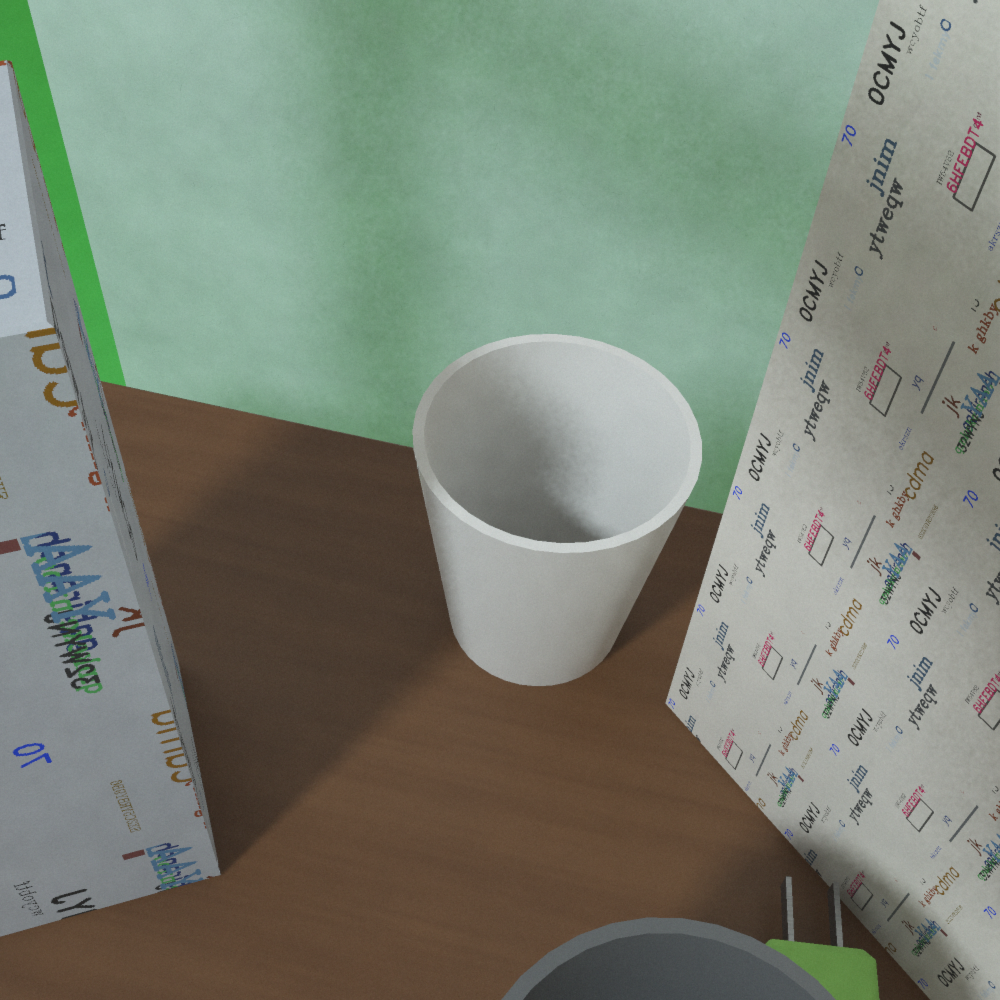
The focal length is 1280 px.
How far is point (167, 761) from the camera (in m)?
0.292
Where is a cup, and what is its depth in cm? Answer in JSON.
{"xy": [555, 479], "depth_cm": 39.7}
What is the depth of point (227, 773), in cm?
36.6
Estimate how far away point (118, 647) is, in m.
0.253
